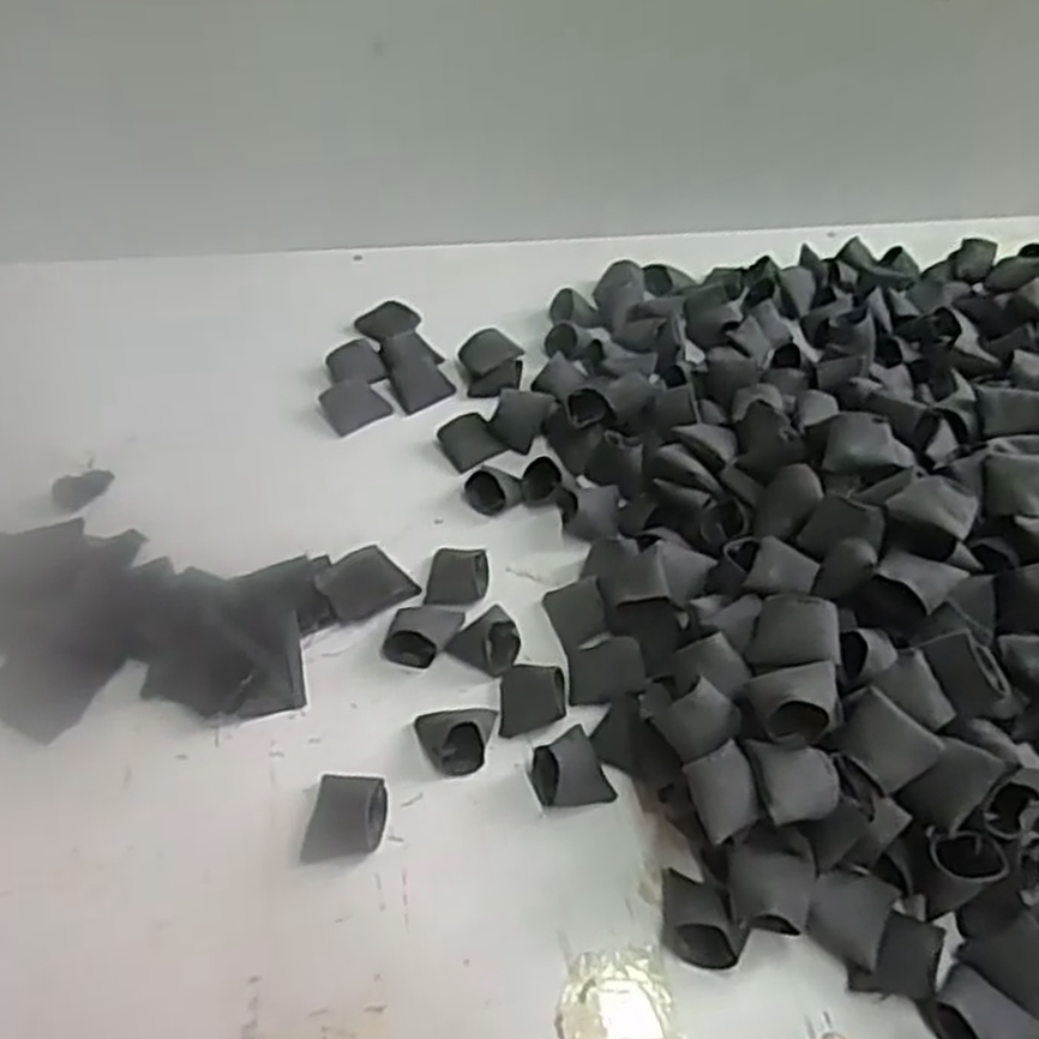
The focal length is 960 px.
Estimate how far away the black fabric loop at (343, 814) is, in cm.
48.2
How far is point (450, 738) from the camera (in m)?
0.492
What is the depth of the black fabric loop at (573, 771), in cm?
49.7
